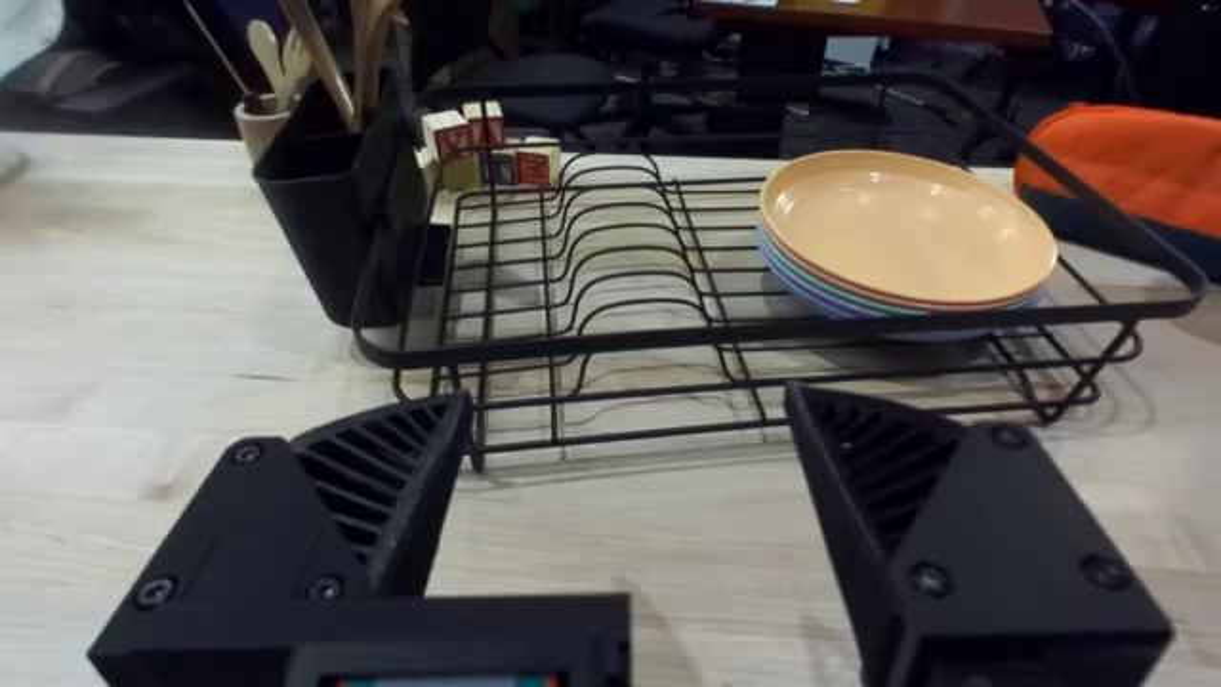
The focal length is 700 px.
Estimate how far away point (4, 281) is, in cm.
48.9
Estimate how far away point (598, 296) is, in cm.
47.6
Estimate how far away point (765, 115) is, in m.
1.586
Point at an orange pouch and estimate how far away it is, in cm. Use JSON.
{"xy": [1141, 153], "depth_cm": 48.5}
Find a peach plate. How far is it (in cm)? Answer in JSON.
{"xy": [888, 220], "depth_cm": 47.1}
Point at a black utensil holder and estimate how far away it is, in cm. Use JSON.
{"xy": [340, 180], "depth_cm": 33.4}
